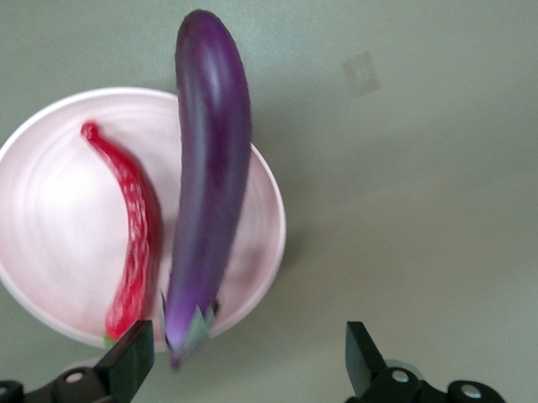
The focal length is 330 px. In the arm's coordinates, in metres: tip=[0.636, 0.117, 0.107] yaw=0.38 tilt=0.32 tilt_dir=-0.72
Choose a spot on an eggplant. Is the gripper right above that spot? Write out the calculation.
Eggplant: at (209, 184)
Spot straight below the gripper: (238, 233)
Offset right in the picture ≈ -0.015 m
Offset up in the picture ≈ 0.061 m
Picture right, in the arm's axes = (cos(yaw), sin(yaw)) = (cos(0.38), sin(0.38)) = (0.929, 0.371)
Picture up, in the arm's axes = (-sin(yaw), cos(yaw)) = (-0.371, 0.929)
Move = offset right × picture right + offset up × picture up = -0.015 × (0.929, 0.371) + 0.061 × (-0.371, 0.929) = (-0.037, 0.051) m
New position = tip + move = (0.636, 0.117) + (-0.037, 0.051) = (0.599, 0.168) m
Length of the move = √((-0.037)² + 0.051²) = 0.063 m
Lined up (within 0.02 m)? 0.063 ≥ 0.02, so no
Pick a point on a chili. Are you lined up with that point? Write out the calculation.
Chili: at (134, 227)
Spot straight below the gripper: (238, 233)
Offset right in the picture ≈ -0.074 m
Offset up in the picture ≈ 0.020 m
Picture right, in the arm's axes = (cos(yaw), sin(yaw)) = (cos(0.38), sin(0.38)) = (0.929, 0.371)
Picture up, in the arm's axes = (-sin(yaw), cos(yaw)) = (-0.371, 0.929)
Move = offset right × picture right + offset up × picture up = -0.074 × (0.929, 0.371) + 0.020 × (-0.371, 0.929) = (-0.076, -0.009) m
New position = tip + move = (0.636, 0.117) + (-0.076, -0.009) = (0.560, 0.108) m
Length of the move = √((-0.076)² + (-0.009)²) = 0.077 m
Lined up (within 0.02 m)? 0.077 ≥ 0.02, so no
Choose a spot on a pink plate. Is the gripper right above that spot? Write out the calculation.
Pink plate: at (51, 218)
Spot straight below the gripper: (238, 233)
Offset right in the picture ≈ -0.134 m
Offset up in the picture ≈ 0.026 m
Picture right, in the arm's axes = (cos(yaw), sin(yaw)) = (cos(0.38), sin(0.38)) = (0.929, 0.371)
Picture up, in the arm's axes = (-sin(yaw), cos(yaw)) = (-0.371, 0.929)
Move = offset right × picture right + offset up × picture up = -0.134 × (0.929, 0.371) + 0.026 × (-0.371, 0.929) = (-0.134, -0.026) m
New position = tip + move = (0.636, 0.117) + (-0.134, -0.026) = (0.502, 0.091) m
Length of the move = √((-0.134)² + (-0.026)²) = 0.136 m
Lined up (within 0.02 m)? 0.136 ≥ 0.02, so no
